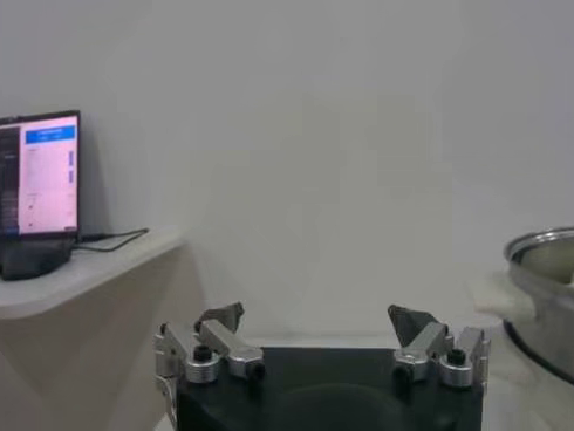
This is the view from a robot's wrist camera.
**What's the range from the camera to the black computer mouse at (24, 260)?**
The black computer mouse at (24, 260) sits about 0.520 m away.

